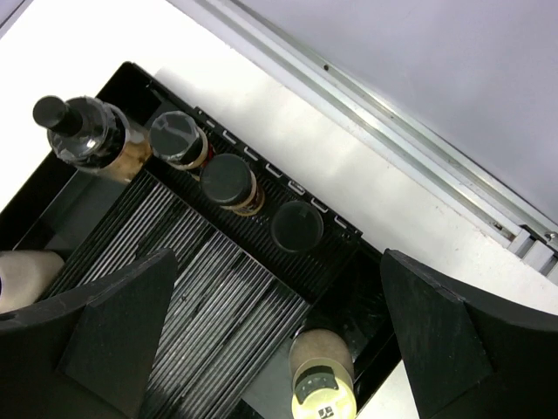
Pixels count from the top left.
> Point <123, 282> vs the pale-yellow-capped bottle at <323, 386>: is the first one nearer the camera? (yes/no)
yes
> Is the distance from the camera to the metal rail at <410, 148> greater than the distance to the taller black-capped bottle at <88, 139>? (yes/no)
yes
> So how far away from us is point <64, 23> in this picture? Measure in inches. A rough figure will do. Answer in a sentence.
The z-distance from the camera to point <64, 23> is 16 inches.
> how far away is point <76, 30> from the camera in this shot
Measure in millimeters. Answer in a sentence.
Along the camera's viewing axis, point <76, 30> is 416 millimeters out.
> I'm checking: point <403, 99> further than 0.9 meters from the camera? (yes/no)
no
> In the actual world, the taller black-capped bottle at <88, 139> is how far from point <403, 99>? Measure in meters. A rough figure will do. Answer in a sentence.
Between the taller black-capped bottle at <88, 139> and point <403, 99>, the distance is 0.32 meters.
